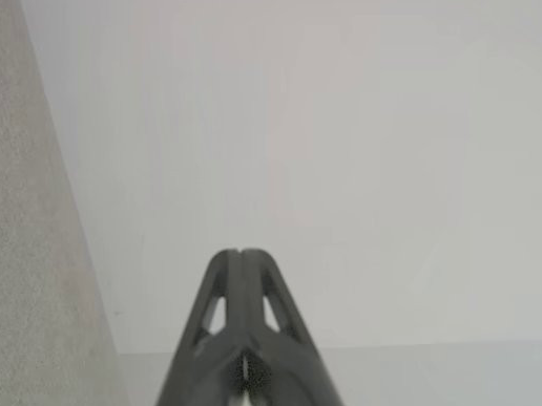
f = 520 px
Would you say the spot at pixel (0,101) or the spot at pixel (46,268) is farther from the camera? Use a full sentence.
Measured from the camera, the farther of the spot at pixel (0,101) and the spot at pixel (46,268) is the spot at pixel (46,268).
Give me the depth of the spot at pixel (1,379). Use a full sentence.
From the viewpoint of this photo, the spot at pixel (1,379) is 11.2 in away.
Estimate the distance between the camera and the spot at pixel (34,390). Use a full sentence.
The spot at pixel (34,390) is at a depth of 12.9 in.
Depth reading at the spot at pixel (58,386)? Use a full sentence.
The camera is separated from the spot at pixel (58,386) by 14.6 in.
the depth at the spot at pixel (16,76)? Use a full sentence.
The distance between the lens and the spot at pixel (16,76) is 12.9 in.
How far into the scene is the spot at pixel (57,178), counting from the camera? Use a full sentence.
Judging by eye, the spot at pixel (57,178) is 15.7 in from the camera.
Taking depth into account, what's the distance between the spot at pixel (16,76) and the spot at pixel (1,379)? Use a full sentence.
Taking depth into account, the spot at pixel (16,76) and the spot at pixel (1,379) are 7.5 in apart.
